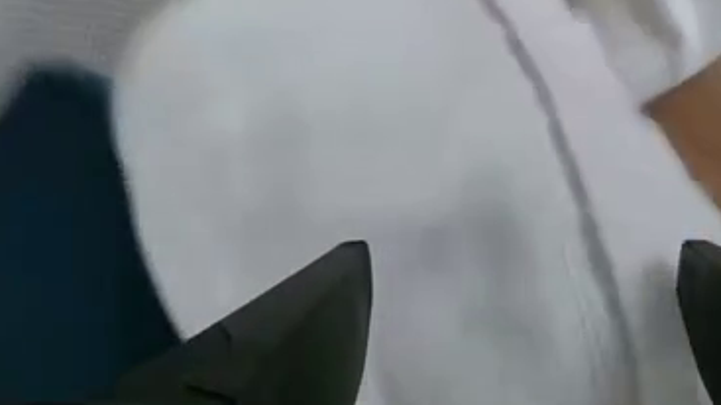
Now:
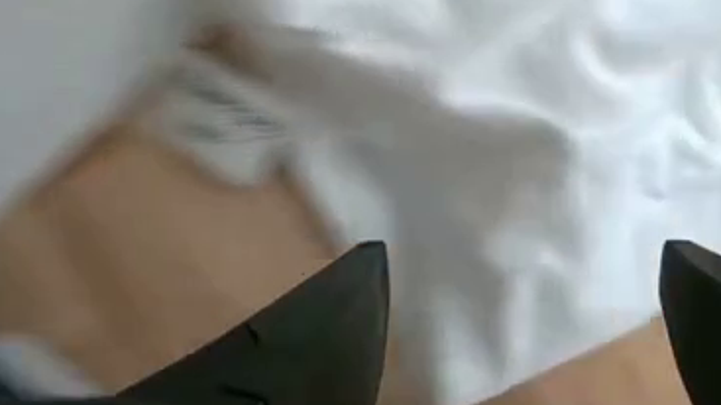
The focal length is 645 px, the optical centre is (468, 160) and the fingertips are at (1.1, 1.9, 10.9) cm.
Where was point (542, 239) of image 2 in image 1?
out of view
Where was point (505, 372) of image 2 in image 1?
[682, 49]
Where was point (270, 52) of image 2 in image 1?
out of view
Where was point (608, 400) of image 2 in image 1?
out of view
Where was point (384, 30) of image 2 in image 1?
out of view
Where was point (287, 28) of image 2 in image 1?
out of view
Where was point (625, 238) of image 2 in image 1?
out of view
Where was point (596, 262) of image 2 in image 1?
out of view
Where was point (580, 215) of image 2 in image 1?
out of view
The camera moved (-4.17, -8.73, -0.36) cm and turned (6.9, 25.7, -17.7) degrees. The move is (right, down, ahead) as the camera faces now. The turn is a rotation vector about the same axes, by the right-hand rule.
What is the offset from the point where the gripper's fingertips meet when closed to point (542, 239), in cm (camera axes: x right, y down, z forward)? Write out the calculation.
In image 1: out of view, so can't triangulate
Depth ≈ 25.5 cm
Right of the camera = (x - centre x) * depth / focal length = (542 - 468) * 25.5 / 645 = 2.9 cm
Down from the camera = (y - centre y) * depth / focal length = (239 - 160) * 25.5 / 645 = 3.1 cm
From the fingertips = (right, down, depth) - fingertips = (2.9, 3.1, 25.5) - (1.1, 1.9, 10.9) = (1.8, 1.2, 14.6) cm
Between the fingers? no
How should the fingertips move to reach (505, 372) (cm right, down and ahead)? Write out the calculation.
In image 1: (682, 49)
Lens distortion: small
Corrected for the turn = (682, 49) rotated by (-6.9, -25.7, 17.7) degrees = (399, 154)
Parallax in y = 154 - 372 = -218 px
Pixels from centre = 154 - 160 = -6 px
Depth = (focal length * move down - pixels from centre * move ahead) / parallax = (645 * (-8.73) - (-6) * (-0.36)) / (-218) = (-5630.85 - 2.16) / (-218) = -5633.01 / (-218) = 25.8 cm
Right of the camera = (x - centre x) * depth / focal length = (505 - 468) * 25.8 / 645 = 1.5 cm
Down from the camera = (y - centre y) * depth / focal length = (372 - 160) * 25.8 / 645 = 8.5 cm
From the fingertips = (right, down, depth) - fingertips = (1.5, 8.5, 25.8) - (1.1, 1.9, 10.9) = (0.4, 6.6, 14.9) cm
Between the fingers? no
